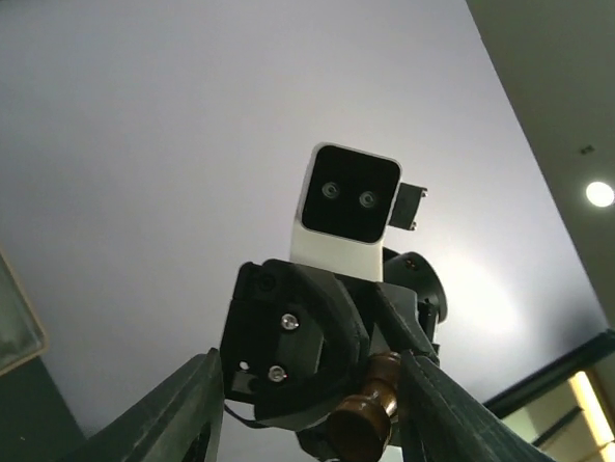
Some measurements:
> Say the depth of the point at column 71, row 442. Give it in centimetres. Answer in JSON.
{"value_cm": 58.6}
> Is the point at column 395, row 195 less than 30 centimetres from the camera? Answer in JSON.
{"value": true}
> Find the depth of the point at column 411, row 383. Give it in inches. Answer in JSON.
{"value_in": 3.2}
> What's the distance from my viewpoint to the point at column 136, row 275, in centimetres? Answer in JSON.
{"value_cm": 67.1}
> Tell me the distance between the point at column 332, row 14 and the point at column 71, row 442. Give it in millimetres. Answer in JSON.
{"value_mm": 819}
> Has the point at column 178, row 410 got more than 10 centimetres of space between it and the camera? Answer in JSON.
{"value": false}
